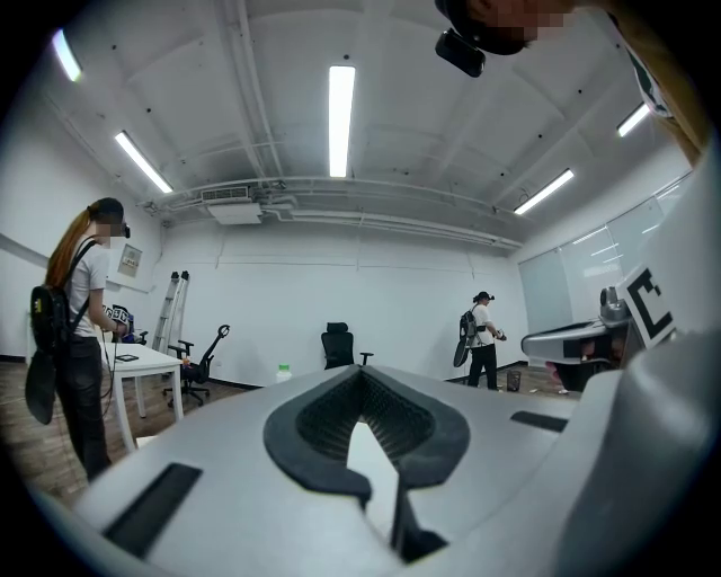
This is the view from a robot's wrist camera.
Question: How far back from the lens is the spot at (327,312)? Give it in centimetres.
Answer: 265.6 cm

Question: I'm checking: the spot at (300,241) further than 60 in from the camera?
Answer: yep

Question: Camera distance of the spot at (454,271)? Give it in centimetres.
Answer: 319.3 cm

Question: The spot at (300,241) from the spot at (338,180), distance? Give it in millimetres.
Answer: 1251 mm

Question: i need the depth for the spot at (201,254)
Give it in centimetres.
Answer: 252.6 cm

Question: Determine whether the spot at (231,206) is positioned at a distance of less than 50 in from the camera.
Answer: nope

